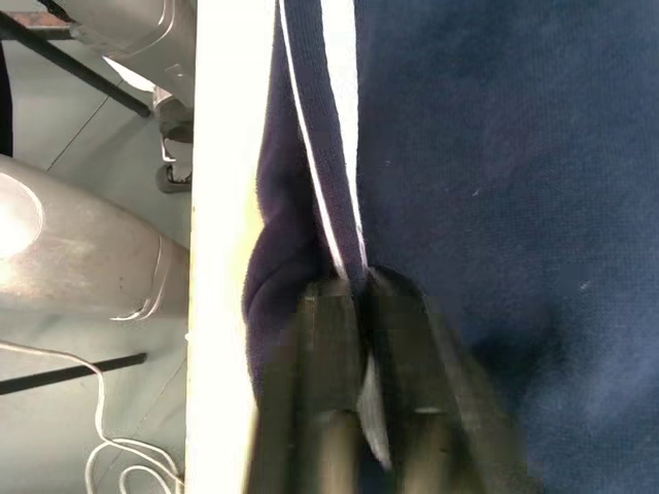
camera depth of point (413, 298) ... 0.076 meters.
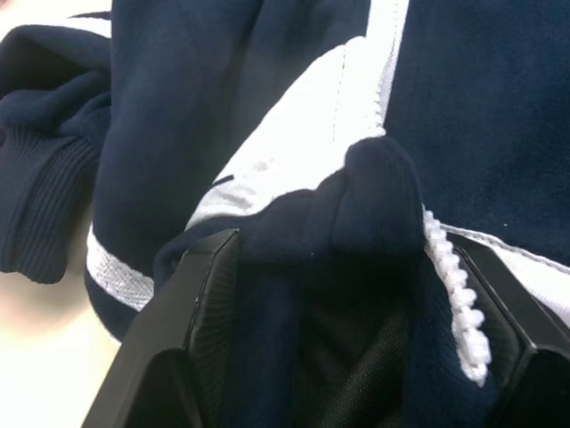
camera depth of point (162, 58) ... 0.101 meters.
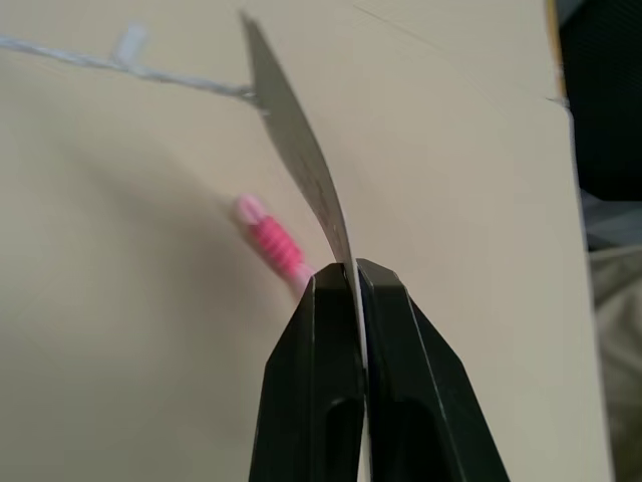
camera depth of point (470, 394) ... 0.061 meters.
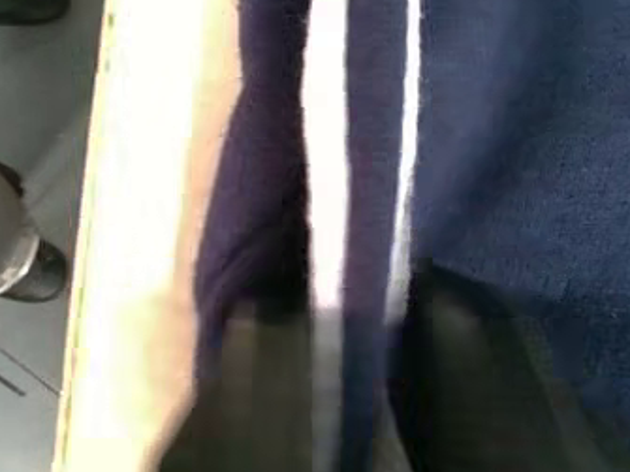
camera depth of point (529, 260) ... 0.103 meters.
